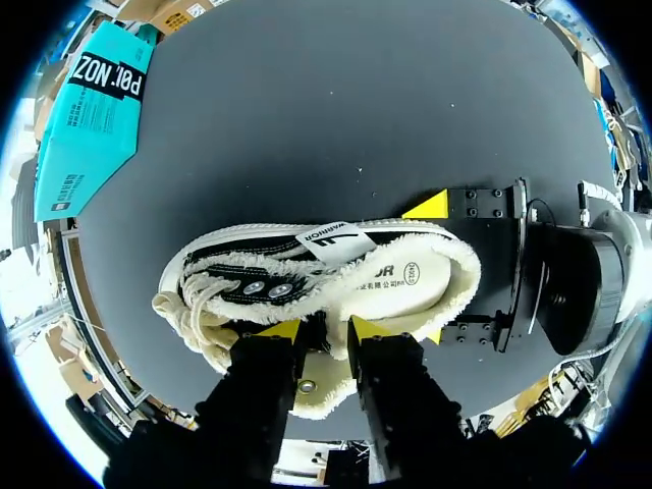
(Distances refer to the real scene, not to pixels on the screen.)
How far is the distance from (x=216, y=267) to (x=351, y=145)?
132 millimetres

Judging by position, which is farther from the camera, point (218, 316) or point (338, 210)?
point (338, 210)

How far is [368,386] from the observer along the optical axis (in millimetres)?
60

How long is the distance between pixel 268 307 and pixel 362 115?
0.155 m

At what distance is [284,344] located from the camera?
78 mm

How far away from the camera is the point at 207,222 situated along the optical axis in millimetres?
182

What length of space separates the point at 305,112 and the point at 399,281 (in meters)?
0.152

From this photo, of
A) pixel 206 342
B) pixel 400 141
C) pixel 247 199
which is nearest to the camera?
pixel 206 342

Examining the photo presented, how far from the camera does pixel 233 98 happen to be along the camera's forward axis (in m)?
0.162

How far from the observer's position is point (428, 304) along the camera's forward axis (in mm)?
137

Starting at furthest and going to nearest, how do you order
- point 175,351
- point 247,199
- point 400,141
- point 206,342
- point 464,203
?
point 175,351
point 247,199
point 400,141
point 464,203
point 206,342

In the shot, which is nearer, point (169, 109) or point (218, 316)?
point (218, 316)

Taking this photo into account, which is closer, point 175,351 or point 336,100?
point 336,100

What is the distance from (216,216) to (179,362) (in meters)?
0.240

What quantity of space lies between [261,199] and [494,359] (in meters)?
0.310

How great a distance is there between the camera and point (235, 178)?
17.3 centimetres

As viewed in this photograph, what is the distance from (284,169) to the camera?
0.547ft

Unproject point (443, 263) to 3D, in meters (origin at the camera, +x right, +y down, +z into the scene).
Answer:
(0.081, 0.017, 0.135)

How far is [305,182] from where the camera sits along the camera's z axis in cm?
16.7

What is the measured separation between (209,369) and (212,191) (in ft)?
0.744

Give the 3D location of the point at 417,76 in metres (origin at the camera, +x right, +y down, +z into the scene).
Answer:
(0.080, -0.146, 0.141)

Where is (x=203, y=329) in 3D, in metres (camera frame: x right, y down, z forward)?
(-0.071, 0.052, 0.100)

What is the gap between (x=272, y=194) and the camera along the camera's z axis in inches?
6.73
